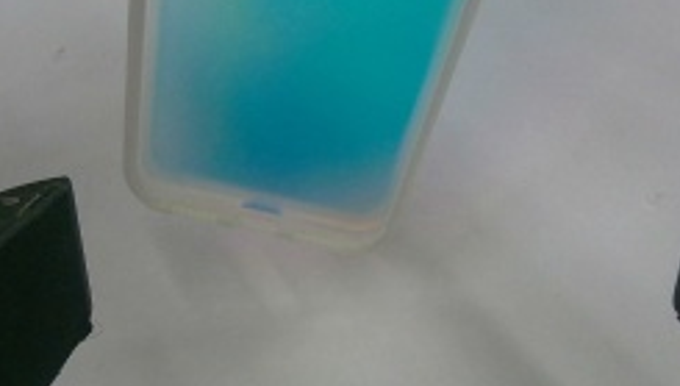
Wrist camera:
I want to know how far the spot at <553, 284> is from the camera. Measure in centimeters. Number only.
17.2
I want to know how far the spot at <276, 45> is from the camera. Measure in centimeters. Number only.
14.4
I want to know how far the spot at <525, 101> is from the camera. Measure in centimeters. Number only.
20.8
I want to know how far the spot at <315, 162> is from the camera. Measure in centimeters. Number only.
16.2
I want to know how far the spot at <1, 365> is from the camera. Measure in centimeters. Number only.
6.7
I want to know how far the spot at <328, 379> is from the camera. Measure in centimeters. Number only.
17.6
